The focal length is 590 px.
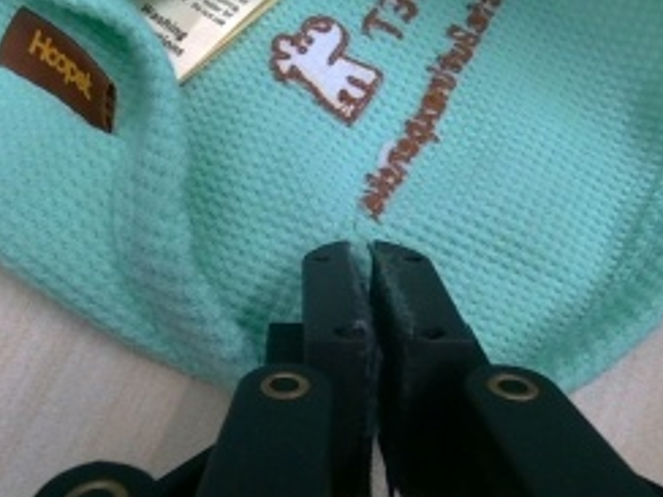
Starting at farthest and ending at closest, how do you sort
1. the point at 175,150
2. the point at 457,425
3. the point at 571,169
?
the point at 571,169 > the point at 175,150 > the point at 457,425

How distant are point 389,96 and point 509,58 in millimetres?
32

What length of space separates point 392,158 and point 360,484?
0.060 meters

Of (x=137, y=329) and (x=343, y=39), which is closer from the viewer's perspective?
(x=137, y=329)

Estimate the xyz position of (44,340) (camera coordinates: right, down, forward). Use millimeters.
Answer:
(-53, 17, 107)

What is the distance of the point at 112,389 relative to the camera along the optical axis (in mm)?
106

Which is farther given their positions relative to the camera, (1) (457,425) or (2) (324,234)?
(2) (324,234)

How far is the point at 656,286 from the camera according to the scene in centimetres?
11.7

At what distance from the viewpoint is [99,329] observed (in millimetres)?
107

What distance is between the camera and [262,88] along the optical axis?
0.363ft

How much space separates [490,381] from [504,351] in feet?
0.111

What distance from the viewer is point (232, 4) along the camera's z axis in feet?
0.376

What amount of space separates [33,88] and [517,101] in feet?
0.304

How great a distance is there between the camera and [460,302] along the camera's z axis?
0.102 m

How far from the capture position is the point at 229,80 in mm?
110

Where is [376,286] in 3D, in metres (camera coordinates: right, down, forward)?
(0.007, 0.006, 0.095)

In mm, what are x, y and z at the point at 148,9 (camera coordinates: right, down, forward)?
(-35, -45, 111)

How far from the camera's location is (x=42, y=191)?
0.307ft

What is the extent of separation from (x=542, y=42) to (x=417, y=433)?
105 mm

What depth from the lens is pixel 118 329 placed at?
0.101m

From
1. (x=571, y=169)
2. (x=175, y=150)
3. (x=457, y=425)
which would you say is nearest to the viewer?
(x=457, y=425)

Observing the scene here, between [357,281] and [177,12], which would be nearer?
[357,281]
